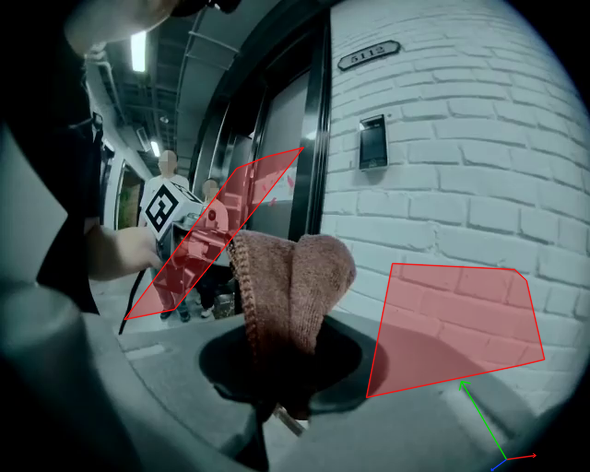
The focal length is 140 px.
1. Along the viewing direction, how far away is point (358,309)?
Around 32.2 cm.
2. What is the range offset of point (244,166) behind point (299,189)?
Around 146.6 cm.
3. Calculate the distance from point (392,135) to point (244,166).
Around 208.2 cm.
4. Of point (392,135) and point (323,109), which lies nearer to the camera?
Point (392,135).
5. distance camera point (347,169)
Around 36.2 cm.
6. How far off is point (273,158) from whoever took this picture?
Around 99.1 cm.
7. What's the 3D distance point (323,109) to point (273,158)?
Around 68.4 cm.
